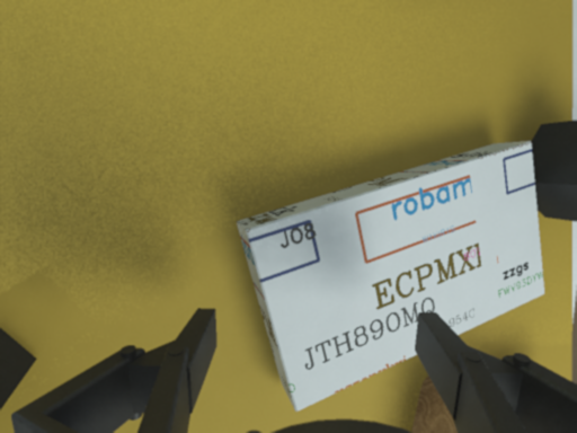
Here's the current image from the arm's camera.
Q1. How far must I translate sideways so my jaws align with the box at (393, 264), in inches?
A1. 1.6 in right, more or less.

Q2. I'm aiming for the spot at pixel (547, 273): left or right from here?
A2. Confirmed: right.

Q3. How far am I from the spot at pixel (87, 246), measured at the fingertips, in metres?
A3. Something like 0.106 m.

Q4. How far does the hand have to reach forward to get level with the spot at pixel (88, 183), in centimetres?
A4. I'd say 2.1 cm.

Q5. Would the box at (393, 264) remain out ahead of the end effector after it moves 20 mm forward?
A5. Yes

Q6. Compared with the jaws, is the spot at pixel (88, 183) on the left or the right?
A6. Pretty sure it's left.

